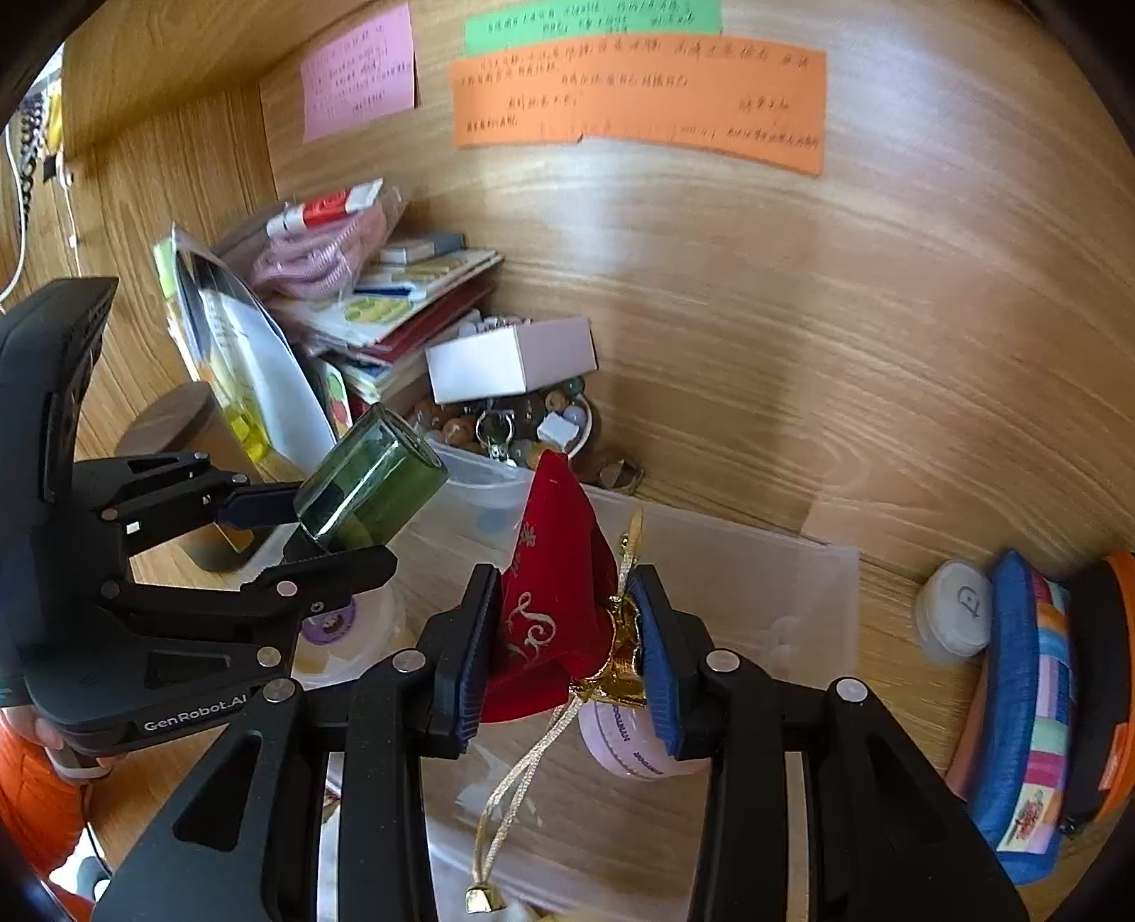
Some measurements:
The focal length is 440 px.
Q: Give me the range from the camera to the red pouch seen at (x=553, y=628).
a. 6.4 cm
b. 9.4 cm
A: b
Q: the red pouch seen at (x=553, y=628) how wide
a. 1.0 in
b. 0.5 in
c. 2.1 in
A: a
